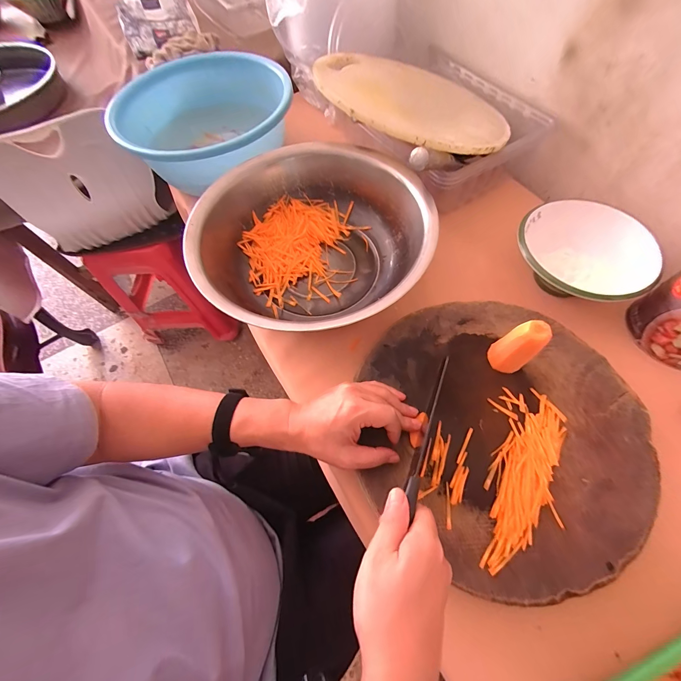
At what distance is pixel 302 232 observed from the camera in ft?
1.83

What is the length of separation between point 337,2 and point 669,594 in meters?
0.99

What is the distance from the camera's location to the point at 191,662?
0.846 ft

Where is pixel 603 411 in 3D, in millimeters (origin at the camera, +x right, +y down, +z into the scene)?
(329, 88, 386)

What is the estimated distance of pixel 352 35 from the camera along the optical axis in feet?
2.03

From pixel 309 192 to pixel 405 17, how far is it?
18.31 inches

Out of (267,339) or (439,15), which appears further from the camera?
(439,15)

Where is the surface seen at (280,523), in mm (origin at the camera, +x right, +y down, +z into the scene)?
(-89, 269, 455)

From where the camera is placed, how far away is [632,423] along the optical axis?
377mm

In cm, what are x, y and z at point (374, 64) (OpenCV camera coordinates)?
(6.5, -53.3, 59.6)

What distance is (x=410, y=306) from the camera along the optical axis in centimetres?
47.4

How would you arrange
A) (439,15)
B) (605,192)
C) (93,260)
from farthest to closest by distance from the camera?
1. (93,260)
2. (439,15)
3. (605,192)

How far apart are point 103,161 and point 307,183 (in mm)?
544

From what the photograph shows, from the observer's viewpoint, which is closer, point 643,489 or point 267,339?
point 643,489

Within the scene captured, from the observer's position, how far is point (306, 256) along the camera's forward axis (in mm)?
551

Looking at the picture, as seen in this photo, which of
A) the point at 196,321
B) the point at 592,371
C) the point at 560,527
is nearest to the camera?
the point at 560,527

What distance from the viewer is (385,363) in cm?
43.2

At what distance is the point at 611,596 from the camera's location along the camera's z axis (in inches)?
13.27

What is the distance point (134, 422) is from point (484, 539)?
0.41 metres

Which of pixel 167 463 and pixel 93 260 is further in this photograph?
pixel 93 260

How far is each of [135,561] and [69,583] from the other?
0.05m

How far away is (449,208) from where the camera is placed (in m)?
0.58

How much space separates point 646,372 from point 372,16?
832 mm
